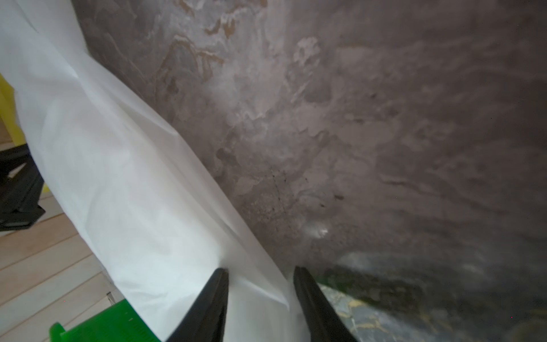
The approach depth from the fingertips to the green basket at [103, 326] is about 8.1 centimetres.
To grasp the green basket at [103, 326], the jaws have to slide left.
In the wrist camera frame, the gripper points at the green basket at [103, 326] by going down.
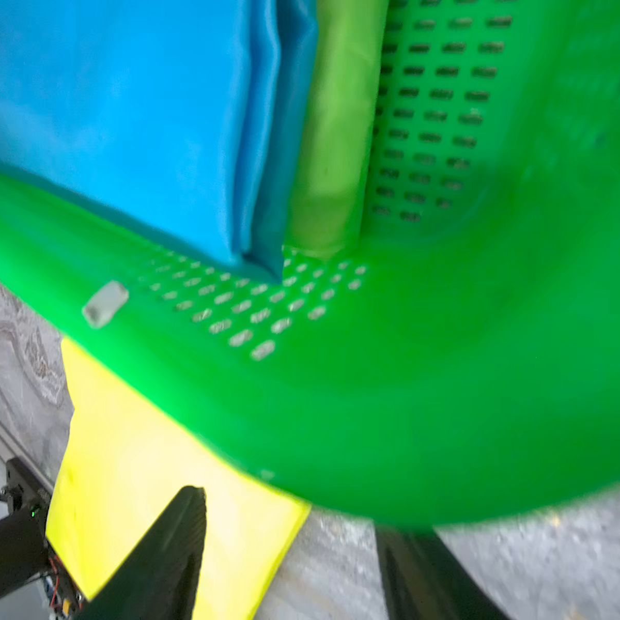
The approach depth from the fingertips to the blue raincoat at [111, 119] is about 6.9 centimetres.
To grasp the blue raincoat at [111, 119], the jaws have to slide left.
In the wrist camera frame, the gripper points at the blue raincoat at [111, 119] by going up.
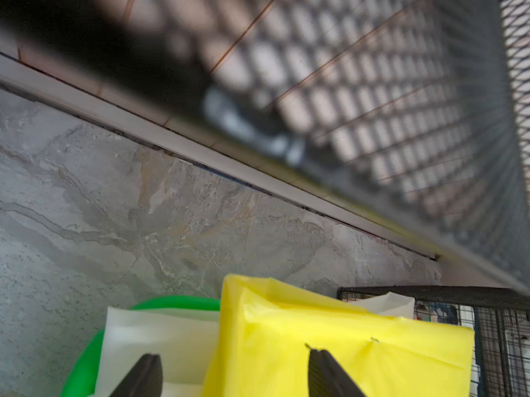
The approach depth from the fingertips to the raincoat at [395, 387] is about 5.9 centimetres.
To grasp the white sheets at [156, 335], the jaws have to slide left.
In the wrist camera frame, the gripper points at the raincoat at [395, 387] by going down.
